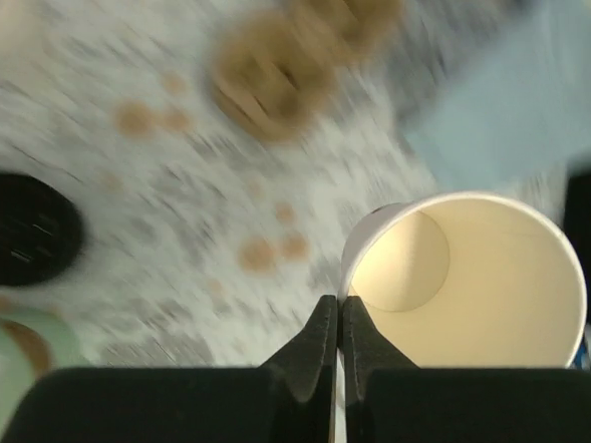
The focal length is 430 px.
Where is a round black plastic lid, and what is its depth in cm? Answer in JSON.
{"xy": [6, 231], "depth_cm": 33.7}
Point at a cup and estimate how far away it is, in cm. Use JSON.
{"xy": [462, 270], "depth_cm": 20.3}
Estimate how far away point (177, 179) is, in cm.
43.3
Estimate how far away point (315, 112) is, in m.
0.394
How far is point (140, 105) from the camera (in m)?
0.429
